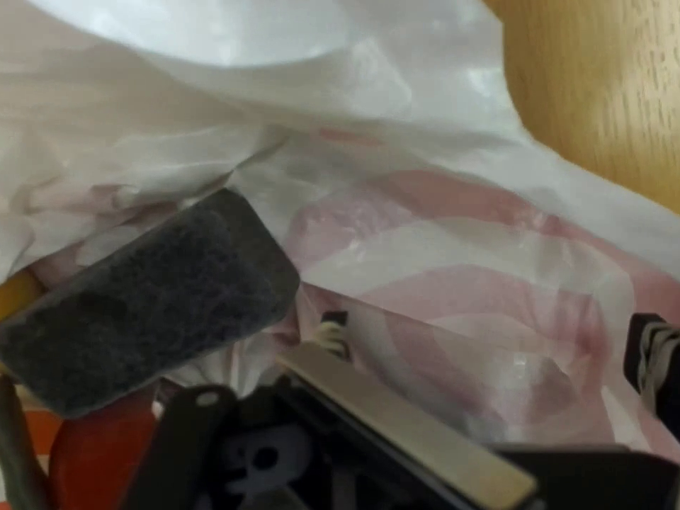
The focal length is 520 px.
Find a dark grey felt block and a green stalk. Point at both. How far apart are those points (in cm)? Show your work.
Dark grey felt block: pixel (148, 304), depth ≈ 19.1 cm
Green stalk: pixel (10, 442), depth ≈ 21.0 cm
Difference in the image plane ≈ 8.7 cm
Depth difference = 21.0 - 19.1 = 1.9 cm
Straight-line distance = sqrt(difference in the image plane^2 + depth difference^2) = sqrt(8.7^2 + 1.9^2) = 8.9 cm
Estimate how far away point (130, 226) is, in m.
0.217
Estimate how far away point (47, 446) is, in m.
0.224
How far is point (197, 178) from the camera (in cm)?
19.6
